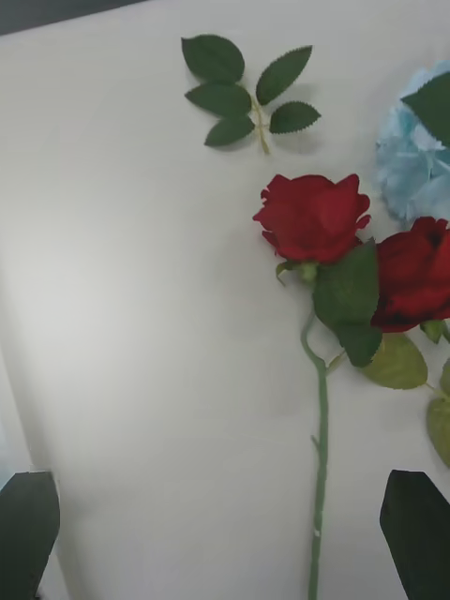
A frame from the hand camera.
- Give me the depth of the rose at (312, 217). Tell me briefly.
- Somewhere near 251 millimeters.
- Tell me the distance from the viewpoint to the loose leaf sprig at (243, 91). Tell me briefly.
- Roughly 329 millimeters from the viewpoint.
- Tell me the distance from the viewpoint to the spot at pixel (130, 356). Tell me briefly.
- Around 279 millimeters.
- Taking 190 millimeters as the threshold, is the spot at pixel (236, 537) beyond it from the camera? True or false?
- True.
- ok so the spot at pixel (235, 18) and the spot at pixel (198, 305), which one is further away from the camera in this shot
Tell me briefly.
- The spot at pixel (235, 18) is further away.
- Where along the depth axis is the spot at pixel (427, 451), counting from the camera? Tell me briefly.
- Somewhere near 281 millimeters.
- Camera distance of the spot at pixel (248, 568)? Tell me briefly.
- Estimated at 253 millimeters.
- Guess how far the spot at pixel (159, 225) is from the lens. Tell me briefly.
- Estimated at 304 millimeters.
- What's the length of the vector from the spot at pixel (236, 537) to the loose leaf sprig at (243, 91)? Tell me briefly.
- Somewhere around 364 millimeters.
